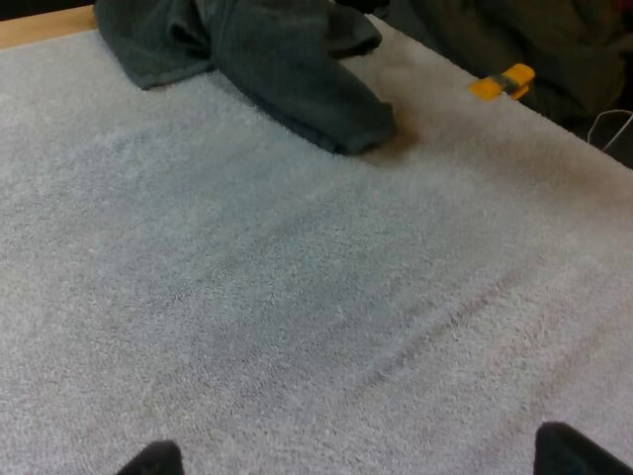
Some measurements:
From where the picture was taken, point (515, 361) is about four hundred two millimetres away.
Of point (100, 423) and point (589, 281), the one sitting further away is point (589, 281).
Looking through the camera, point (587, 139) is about one thousand one hundred twenty-eight millimetres away.
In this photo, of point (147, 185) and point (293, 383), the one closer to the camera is point (293, 383).
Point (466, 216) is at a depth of four hundred ninety-nine millimetres.
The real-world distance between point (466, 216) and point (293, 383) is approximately two hundred twenty-two millimetres.
